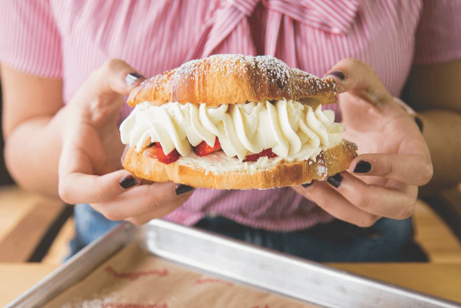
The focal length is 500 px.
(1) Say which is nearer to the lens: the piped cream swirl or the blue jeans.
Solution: piped cream swirl
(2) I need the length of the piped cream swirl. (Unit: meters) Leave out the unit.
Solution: 0.156
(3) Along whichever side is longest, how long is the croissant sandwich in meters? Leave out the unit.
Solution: 0.157
